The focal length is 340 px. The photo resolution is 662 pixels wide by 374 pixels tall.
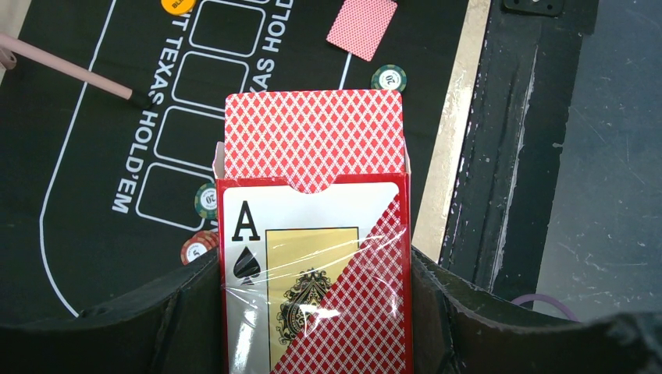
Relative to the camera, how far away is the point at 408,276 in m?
0.108

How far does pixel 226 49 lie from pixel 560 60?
42.3 cm

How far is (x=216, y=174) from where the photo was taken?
0.368ft

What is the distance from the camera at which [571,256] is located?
14.86 inches

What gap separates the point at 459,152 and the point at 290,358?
1.167 feet

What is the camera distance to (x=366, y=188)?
110 mm

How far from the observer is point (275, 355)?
107mm

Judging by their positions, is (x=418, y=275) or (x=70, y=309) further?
(x=70, y=309)

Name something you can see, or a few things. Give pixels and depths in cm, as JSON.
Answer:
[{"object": "card box", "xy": [329, 233], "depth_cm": 10.9}]

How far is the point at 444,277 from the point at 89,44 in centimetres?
57.0

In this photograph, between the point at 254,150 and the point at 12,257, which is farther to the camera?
the point at 12,257

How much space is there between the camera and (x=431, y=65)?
0.423 metres

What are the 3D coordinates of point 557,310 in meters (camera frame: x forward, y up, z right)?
(0.372, -0.135, 0.247)

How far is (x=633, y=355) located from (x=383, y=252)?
74mm

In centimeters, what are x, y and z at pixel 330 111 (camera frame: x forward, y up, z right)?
(11.6, 2.7, -0.2)

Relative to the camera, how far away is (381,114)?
115 mm

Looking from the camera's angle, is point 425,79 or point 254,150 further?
point 425,79

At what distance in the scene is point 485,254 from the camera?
0.387m
